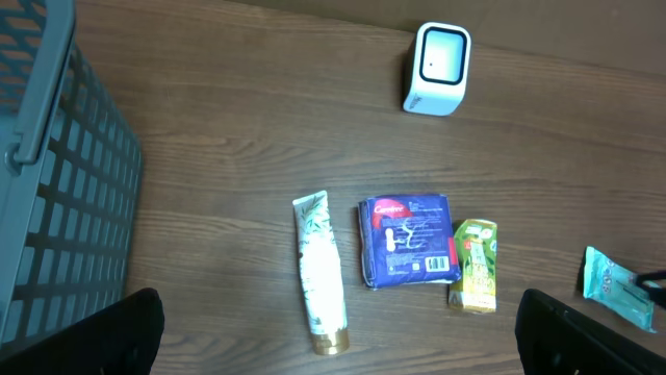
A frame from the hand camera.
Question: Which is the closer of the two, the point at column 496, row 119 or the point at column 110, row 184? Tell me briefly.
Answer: The point at column 110, row 184 is the nearer one.

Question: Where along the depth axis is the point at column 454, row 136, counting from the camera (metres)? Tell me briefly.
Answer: 0.581 metres or so.

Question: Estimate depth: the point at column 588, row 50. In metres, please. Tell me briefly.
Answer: 0.635 metres or so.

